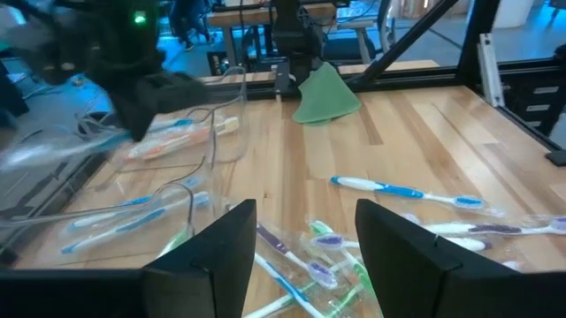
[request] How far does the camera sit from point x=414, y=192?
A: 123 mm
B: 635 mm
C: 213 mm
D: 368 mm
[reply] D
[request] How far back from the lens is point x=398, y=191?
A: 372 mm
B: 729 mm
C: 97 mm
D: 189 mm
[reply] A
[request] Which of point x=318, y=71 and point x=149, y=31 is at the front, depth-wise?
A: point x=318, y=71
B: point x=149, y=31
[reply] B
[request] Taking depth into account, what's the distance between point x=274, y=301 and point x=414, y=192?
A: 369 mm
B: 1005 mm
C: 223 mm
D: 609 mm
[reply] C
